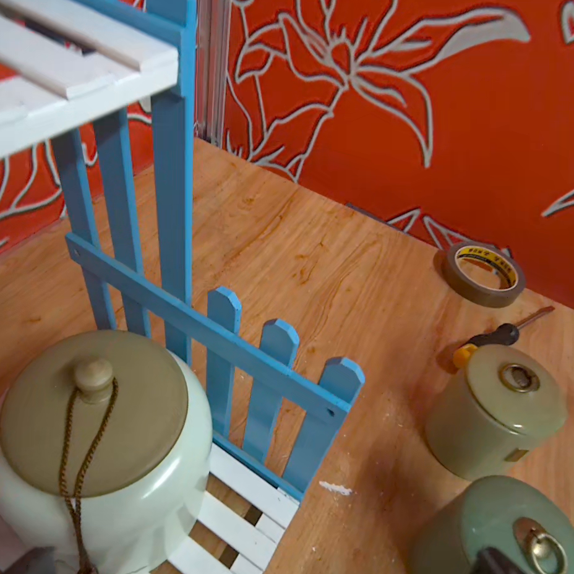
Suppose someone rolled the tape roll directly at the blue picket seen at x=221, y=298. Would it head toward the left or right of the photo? left
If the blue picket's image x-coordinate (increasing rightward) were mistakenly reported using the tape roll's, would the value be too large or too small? too large
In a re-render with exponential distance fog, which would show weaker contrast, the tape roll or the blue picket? the tape roll
